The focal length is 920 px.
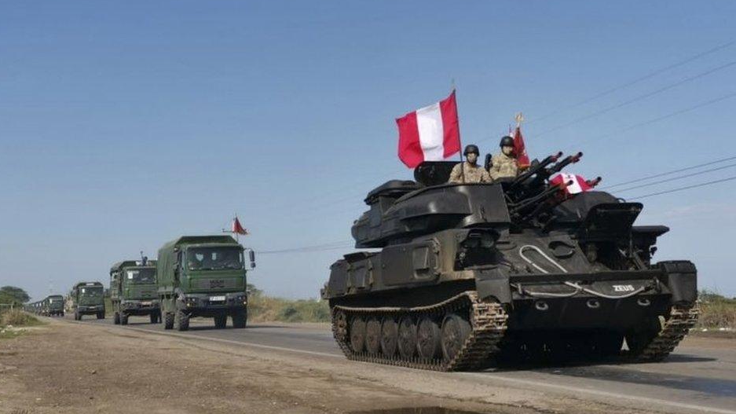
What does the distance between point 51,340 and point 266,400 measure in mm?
18058

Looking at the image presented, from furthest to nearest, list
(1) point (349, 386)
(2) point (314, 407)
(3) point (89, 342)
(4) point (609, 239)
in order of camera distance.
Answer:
(3) point (89, 342) > (4) point (609, 239) > (1) point (349, 386) > (2) point (314, 407)

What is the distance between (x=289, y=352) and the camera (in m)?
18.8

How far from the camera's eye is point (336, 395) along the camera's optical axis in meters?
10.1

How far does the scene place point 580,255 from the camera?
13136 millimetres

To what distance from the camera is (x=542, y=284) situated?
1217 cm

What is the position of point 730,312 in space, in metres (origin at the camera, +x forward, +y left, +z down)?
(25.79, -10.18, 2.95)

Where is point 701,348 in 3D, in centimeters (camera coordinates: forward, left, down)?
(1746, -634, 269)

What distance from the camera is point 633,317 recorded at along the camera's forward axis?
12765 mm

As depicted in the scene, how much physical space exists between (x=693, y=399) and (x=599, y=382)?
5.92ft

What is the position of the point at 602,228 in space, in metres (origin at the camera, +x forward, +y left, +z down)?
(13.26, -3.38, 0.32)

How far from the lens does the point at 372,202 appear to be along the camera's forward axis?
16250 millimetres

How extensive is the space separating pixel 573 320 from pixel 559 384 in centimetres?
183

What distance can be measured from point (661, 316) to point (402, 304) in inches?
159

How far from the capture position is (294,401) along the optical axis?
958 centimetres

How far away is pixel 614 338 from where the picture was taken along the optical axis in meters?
14.5

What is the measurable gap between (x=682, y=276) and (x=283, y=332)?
18.7 metres

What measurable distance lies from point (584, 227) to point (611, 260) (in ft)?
2.28

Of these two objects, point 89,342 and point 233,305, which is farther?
point 233,305

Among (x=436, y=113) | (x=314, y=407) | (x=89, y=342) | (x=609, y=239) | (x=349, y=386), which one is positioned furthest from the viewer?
(x=89, y=342)

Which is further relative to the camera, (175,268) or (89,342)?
(175,268)

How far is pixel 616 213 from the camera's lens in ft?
43.2
